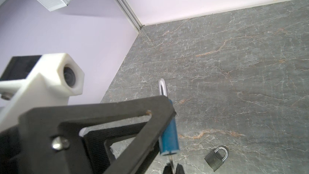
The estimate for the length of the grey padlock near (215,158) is 2.3 inches.
